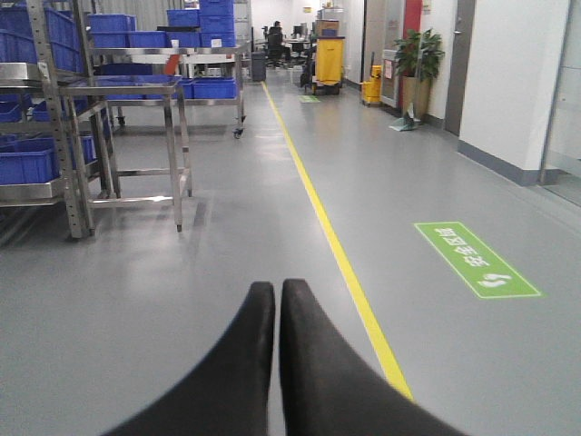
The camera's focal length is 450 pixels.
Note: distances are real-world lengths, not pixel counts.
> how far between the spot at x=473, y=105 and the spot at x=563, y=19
Somewhere around 0.97 m.
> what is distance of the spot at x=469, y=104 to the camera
Maybe 3.75 m.
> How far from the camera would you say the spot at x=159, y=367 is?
Around 1.46 m.
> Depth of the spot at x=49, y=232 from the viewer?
Maybe 2.44 m.
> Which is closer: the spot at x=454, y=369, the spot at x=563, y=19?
It's the spot at x=454, y=369.
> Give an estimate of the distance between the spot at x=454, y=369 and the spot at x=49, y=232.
Approximately 2.10 m.
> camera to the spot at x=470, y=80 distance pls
The spot at x=470, y=80 sits about 3.73 m away.
